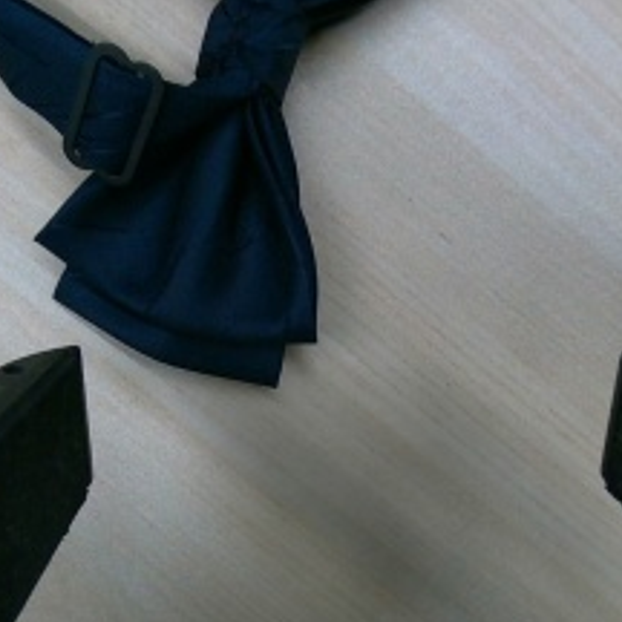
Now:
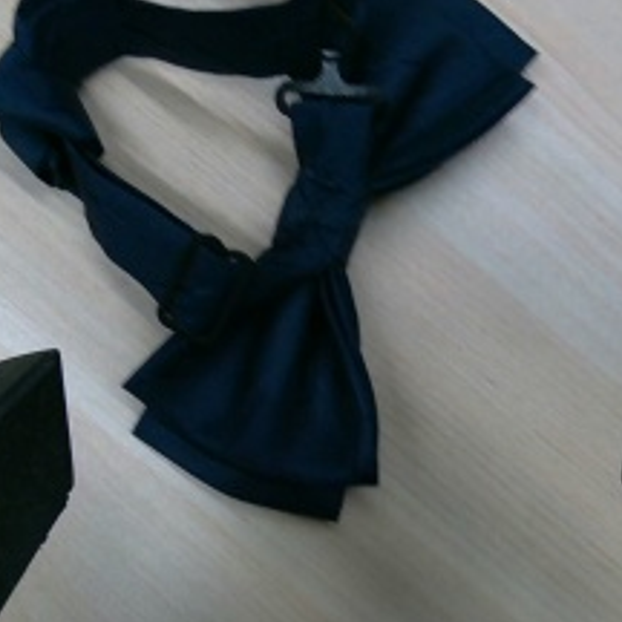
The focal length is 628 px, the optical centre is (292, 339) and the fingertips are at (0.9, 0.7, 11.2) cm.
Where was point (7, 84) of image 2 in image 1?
out of view
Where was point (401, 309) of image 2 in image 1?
[346, 158]
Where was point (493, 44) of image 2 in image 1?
out of view
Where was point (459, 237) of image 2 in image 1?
[409, 75]
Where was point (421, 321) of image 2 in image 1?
[368, 170]
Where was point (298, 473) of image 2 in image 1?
[230, 331]
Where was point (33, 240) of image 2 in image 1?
out of view
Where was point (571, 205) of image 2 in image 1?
[536, 38]
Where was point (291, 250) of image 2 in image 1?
[213, 75]
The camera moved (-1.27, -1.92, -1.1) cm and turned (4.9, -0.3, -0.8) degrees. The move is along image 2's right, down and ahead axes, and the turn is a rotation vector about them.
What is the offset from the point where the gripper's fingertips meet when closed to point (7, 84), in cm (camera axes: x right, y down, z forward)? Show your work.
Match in image 1: out of view, so can't triangulate
Depth by eye: about 13.4 cm
Right of the camera = (x - centre x) * depth / focal length = (7 - 292) * 13.4 / 628 = -6.1 cm
Down from the camera = (y - centre y) * depth / focal length = (84 - 339) * 13.4 / 628 = -5.4 cm
Offset = (right, down, depth) - fingertips = (-6.1, -5.4, 13.4) - (0.9, 0.7, 11.2) = (-7.0, -6.1, 2.2) cm
Between the fingers? no
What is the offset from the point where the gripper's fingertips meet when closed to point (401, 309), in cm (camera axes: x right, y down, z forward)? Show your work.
Match in image 1: (346, 158)
Lens distortion: small
Corrected for the turn = (346, 158) rotated by (-4.9, 0.3, 0.8) degrees = (350, 216)
Shift in y = 216 - 309 = -93 px
Pixels from centre = 216 - 339 = -123 px
Depth = (focal length * move down - pixels from centre * move ahead) / shift = (628 * (-1.92) - (-123) * (-1.1)) / (-93) = (-1205.76 - 135.3) / (-93) = -1341.06 / (-93) = 14.4 cm
Right of the camera = (x - centre x) * depth / focal length = (401 - 292) * 14.4 / 628 = 2.5 cm
Down from the camera = (y - centre y) * depth / focal length = (309 - 339) * 14.4 / 628 = -0.7 cm
Offset = (right, down, depth) - fingertips = (2.5, -0.7, 14.4) - (0.9, 0.7, 11.2) = (1.6, -1.4, 3.2) cm
Between the fingers? no
